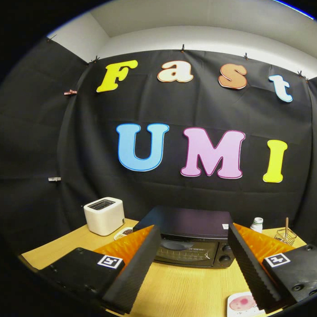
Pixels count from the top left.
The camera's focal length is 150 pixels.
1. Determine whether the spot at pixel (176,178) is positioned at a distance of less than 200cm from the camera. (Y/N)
Y
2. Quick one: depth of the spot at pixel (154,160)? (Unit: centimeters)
85.6cm
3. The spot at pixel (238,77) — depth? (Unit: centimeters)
78.6cm
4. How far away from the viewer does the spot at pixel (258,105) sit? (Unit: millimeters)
749mm
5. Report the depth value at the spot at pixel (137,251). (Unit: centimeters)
8.8cm
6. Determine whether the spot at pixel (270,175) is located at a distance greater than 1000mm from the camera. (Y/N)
N
